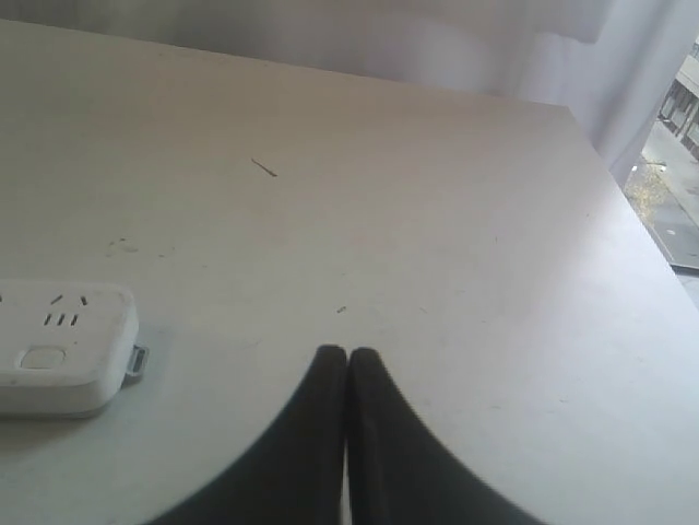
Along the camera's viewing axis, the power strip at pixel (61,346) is 25.2 cm out.
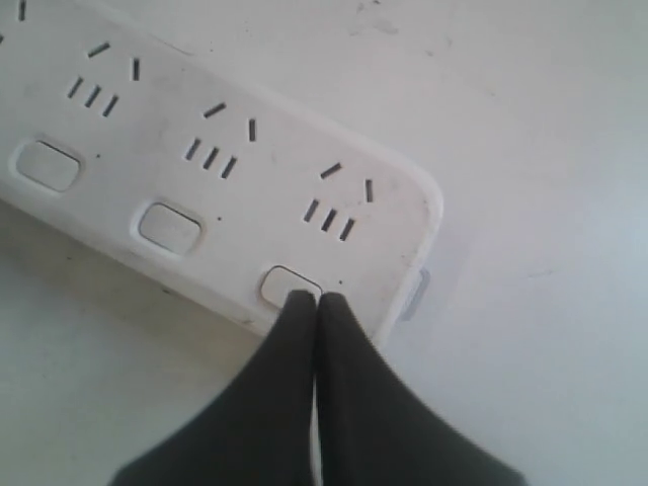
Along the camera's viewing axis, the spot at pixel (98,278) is 17.6 cm out.
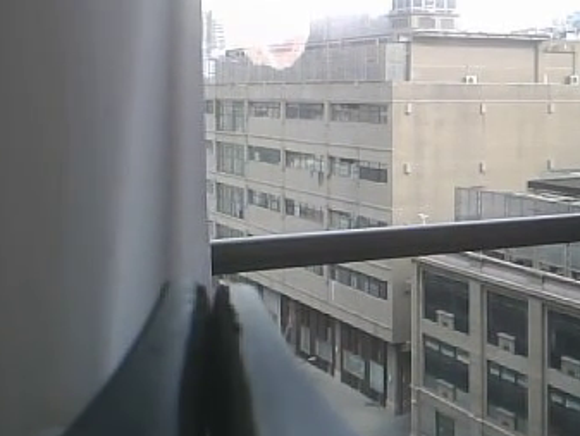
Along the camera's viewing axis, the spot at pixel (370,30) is 113.1 cm out.
